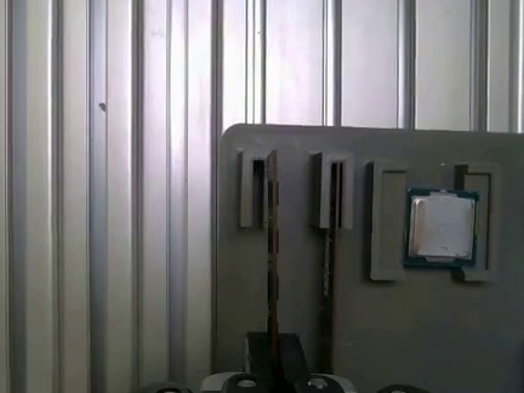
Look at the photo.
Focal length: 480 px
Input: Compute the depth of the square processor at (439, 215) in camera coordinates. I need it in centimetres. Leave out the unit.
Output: 22.8
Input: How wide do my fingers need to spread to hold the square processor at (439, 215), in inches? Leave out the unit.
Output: 1.3
